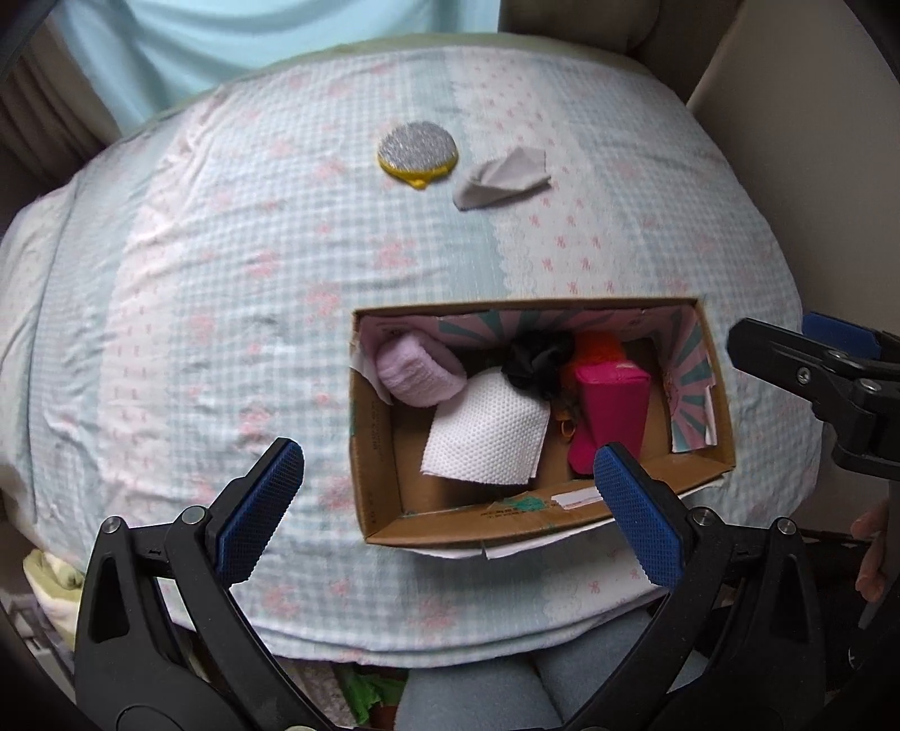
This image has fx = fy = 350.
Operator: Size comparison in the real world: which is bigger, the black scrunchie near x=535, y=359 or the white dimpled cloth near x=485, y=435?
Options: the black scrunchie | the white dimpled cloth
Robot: the white dimpled cloth
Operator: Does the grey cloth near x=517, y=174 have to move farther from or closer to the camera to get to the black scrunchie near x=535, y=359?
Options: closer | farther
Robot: closer
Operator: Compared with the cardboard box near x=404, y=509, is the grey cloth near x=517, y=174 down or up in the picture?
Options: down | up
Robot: up
